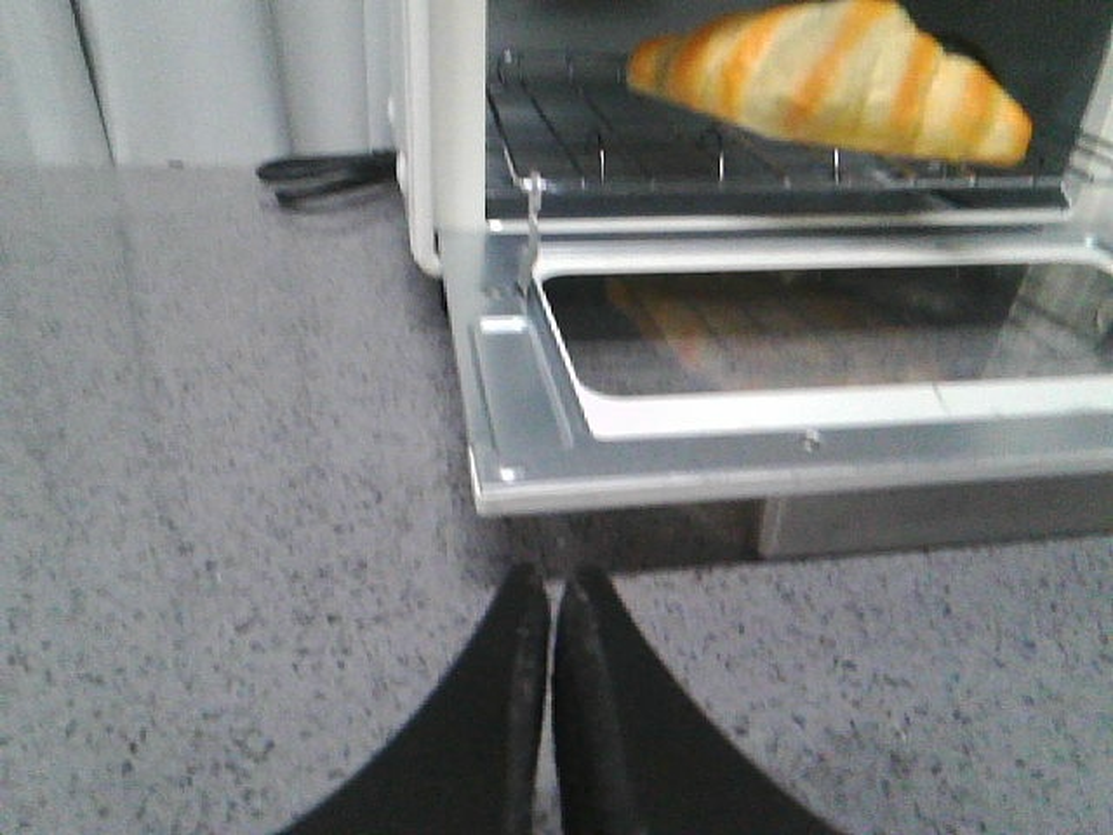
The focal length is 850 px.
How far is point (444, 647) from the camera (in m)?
0.194
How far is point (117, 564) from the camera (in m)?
0.219
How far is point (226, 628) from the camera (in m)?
0.200
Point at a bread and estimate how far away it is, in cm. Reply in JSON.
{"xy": [844, 73], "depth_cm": 29.0}
